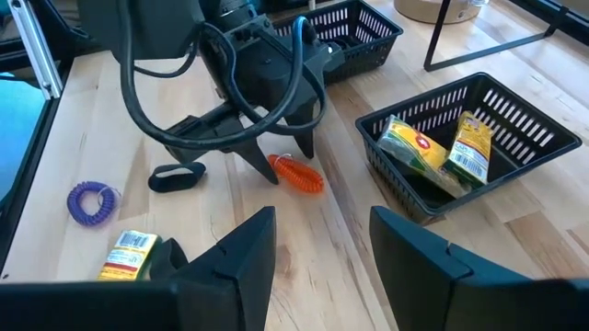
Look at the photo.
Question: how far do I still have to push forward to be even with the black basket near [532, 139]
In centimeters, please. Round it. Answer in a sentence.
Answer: The forward offset of the black basket near [532, 139] from the gripper's fingertips along the gripper's axis is 17 cm.

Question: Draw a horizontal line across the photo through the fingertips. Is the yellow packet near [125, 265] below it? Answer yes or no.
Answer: Yes.

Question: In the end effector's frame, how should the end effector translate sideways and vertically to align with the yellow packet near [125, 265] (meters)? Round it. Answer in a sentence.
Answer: In the gripper's own frame, pointing the fingers straight at the yellow packet near [125, 265] calls for a shift of 0.16 m left and 0.11 m down.

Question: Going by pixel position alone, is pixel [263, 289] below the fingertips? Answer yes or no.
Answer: Yes.

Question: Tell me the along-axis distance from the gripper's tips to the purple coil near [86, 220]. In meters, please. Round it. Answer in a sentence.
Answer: The approach-axis offset between the TCP and the purple coil near [86, 220] is 0.15 m.

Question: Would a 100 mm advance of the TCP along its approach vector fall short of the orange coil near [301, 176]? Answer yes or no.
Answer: yes

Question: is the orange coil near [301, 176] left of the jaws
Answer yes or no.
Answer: yes

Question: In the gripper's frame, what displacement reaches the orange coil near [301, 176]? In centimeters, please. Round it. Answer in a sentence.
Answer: Using the gripper's own axes, the move from the fingertips to the orange coil near [301, 176] is 1 cm left, 6 cm down and 18 cm forward.

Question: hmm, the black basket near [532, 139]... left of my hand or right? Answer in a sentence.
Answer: From the hand's current position, the black basket near [532, 139] is to the right.

